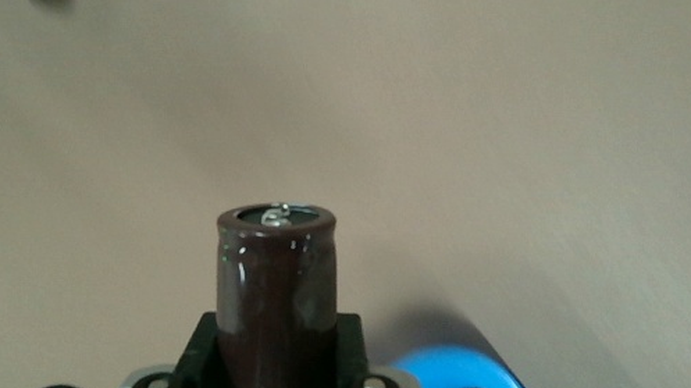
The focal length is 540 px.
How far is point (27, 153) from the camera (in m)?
0.32
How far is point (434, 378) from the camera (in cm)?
25.3
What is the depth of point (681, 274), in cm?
25.9
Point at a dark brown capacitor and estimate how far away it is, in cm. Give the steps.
Position in the image: (274, 328)
Edges: (217, 335), (335, 335)
Size in the image = 335 - 217 = 118 px
Real size: about 2.9 cm
Depth = focal length * real size / size in the image = 540 * 2.9 / 118 = 13.3 cm
